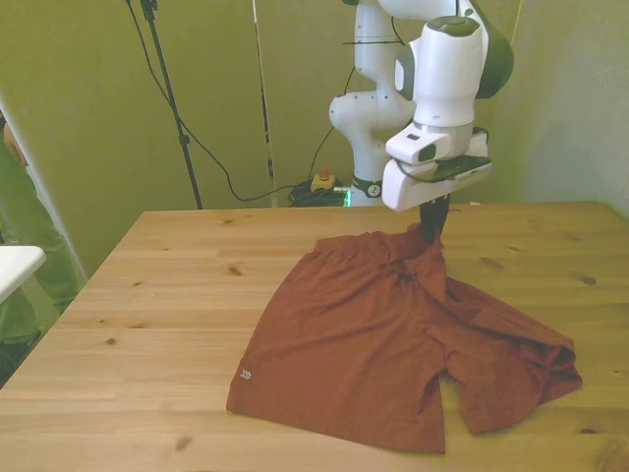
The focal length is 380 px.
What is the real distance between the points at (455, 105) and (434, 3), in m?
0.278
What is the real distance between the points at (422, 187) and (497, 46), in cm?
23.0
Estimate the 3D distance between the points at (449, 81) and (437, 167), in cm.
13.1
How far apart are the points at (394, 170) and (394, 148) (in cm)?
3.1
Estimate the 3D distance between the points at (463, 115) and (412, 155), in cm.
8.8
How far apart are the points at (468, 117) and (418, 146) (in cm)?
7.8
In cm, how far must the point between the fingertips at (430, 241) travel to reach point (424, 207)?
7.9
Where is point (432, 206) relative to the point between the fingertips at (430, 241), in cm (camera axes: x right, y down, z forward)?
-1.4, -5.7, -5.6
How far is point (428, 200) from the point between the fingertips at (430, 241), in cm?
10.6
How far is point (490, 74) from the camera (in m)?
0.571
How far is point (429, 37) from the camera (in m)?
0.489
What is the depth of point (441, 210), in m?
0.641
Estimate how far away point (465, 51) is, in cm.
48.0
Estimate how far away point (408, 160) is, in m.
0.532
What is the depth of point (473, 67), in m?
0.492
